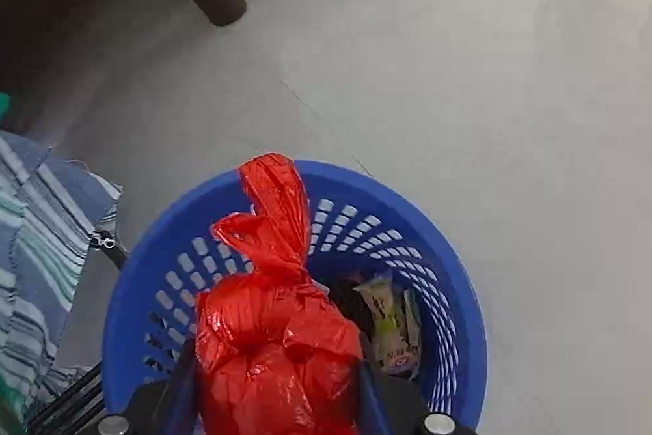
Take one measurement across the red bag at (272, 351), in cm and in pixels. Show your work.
Real size ≈ 4.3 cm
Edges: (197, 360), (359, 342)
Size in pixels = √((359 − 197)² + (360 − 342)²) = 163 px
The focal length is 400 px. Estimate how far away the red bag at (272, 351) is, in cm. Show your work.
Depth = focal length × real size ÷ size in pixels = 400 × 4.3 ÷ 163 = 10.6 cm
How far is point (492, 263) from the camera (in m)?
0.411
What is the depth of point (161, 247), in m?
0.281
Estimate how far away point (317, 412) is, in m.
0.093
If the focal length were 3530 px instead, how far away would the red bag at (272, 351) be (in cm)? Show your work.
Depth = focal length × real size ÷ size in pixels = 3530 × 4.3 ÷ 163 = 93.1 cm
